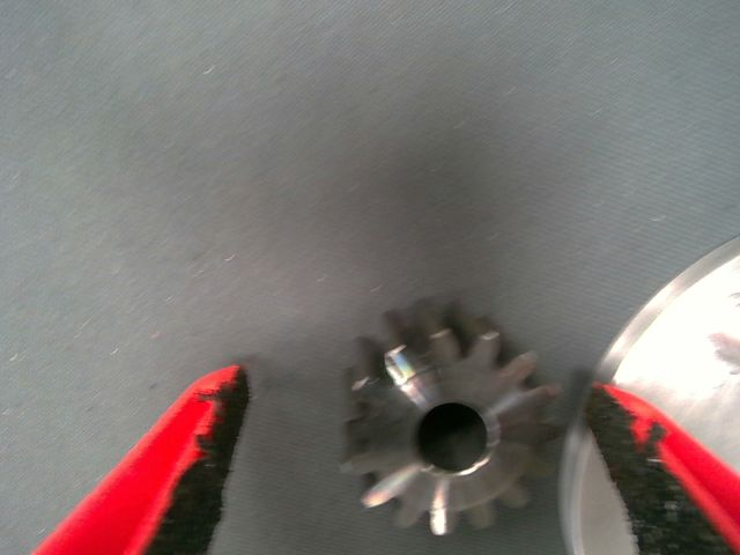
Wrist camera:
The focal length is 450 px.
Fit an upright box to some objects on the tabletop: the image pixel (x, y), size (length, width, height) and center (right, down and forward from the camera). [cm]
metal bevel gear: [444, 431], [3.9, 3.9, 2.4], [1.5, 2.8, 9.5] cm

